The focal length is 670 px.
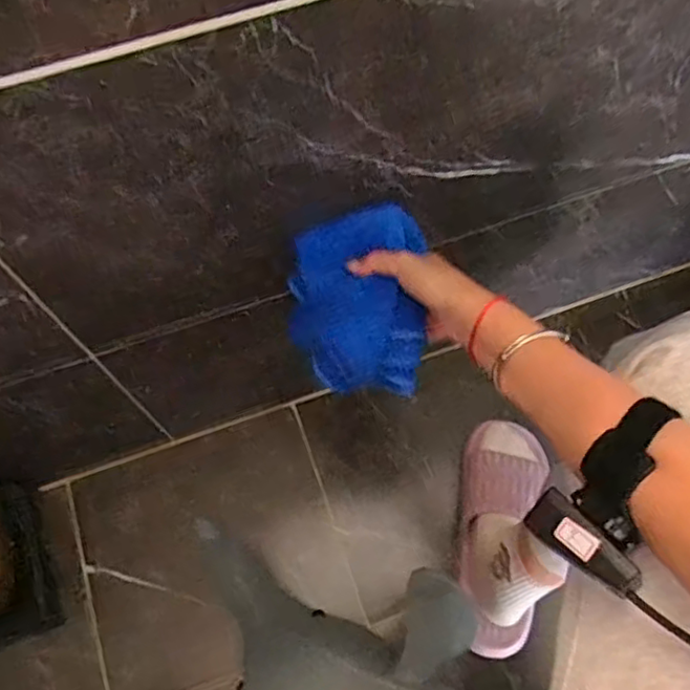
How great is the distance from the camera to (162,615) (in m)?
0.803

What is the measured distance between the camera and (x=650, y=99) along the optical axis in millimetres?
563

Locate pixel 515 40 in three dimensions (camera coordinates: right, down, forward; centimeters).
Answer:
(11.4, -20.4, 44.9)

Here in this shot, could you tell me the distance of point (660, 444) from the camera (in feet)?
1.204

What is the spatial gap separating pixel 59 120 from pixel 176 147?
0.236ft

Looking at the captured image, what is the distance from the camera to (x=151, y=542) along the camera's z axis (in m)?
0.826

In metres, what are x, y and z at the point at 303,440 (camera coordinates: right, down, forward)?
(-0.052, 0.121, 0.846)

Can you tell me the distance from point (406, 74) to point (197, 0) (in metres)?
0.143

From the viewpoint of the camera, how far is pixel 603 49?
491mm

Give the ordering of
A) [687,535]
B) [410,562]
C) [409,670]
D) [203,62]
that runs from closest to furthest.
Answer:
[687,535] → [203,62] → [409,670] → [410,562]

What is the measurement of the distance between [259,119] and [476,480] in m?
0.508

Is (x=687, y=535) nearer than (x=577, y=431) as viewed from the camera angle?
Yes

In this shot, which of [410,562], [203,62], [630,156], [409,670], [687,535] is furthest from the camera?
[410,562]

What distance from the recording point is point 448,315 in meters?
0.497

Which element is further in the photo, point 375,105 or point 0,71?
point 375,105

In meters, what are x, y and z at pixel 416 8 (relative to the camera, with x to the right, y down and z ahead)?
(0.043, -0.199, 0.398)

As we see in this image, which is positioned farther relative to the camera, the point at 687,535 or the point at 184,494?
the point at 184,494

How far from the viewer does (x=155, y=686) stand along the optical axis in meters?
0.776

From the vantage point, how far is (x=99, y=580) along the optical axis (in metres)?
0.806

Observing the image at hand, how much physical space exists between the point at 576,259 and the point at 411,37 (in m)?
0.446

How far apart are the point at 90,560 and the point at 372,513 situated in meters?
0.346

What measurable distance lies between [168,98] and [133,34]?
42 millimetres

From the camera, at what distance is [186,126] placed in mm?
416
